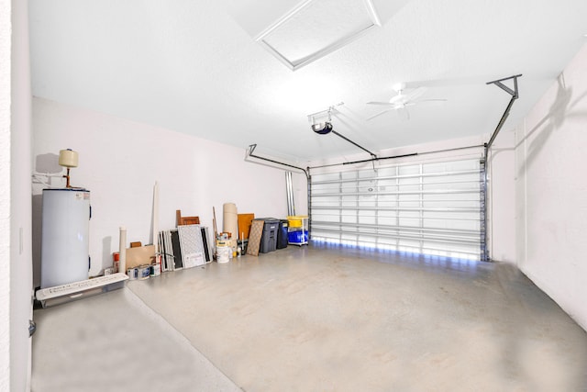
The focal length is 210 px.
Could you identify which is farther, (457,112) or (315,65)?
(457,112)

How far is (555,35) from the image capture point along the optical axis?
1.92 metres

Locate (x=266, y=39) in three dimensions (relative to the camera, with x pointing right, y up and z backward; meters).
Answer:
(-0.25, 1.43, -1.94)

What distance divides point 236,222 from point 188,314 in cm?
289

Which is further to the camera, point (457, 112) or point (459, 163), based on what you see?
point (459, 163)

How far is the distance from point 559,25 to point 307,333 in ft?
11.6

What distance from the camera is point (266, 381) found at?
58.5 inches

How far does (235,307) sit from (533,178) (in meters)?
4.86

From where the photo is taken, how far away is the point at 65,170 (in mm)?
3104

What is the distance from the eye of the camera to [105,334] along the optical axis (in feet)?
6.56

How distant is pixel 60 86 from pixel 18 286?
10.5 feet

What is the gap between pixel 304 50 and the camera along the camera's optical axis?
6.78 feet

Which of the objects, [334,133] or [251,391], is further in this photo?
[334,133]

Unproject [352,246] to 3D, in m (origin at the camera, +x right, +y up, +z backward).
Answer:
(1.73, -1.48, -6.16)

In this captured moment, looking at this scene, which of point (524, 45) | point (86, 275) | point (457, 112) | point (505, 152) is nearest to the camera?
point (524, 45)

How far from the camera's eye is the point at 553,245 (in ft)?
9.05

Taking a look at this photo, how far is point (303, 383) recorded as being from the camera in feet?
4.82

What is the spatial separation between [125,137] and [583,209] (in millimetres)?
6283

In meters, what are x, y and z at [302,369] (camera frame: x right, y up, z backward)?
(0.07, -1.31, -1.59)

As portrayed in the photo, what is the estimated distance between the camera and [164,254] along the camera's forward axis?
388 centimetres

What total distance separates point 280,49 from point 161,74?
148cm

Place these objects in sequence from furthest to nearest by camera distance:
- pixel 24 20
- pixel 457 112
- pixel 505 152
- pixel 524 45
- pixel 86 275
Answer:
pixel 505 152
pixel 457 112
pixel 86 275
pixel 524 45
pixel 24 20

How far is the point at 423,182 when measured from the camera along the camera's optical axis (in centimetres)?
523
